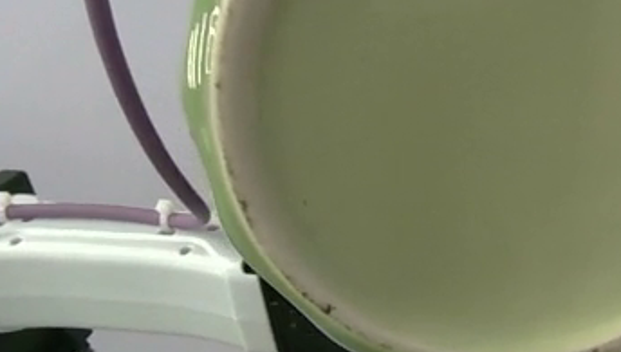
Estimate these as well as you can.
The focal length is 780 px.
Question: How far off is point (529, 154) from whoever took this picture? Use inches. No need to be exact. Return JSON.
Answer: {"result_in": 4}

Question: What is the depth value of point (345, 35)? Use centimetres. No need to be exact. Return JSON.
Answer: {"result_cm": 10}

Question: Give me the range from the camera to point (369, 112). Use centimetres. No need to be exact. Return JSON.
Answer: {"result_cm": 10}

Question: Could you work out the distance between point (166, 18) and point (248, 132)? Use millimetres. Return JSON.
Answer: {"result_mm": 691}

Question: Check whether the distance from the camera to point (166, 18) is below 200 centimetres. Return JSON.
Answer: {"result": true}

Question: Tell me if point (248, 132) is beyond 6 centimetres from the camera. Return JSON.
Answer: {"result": true}

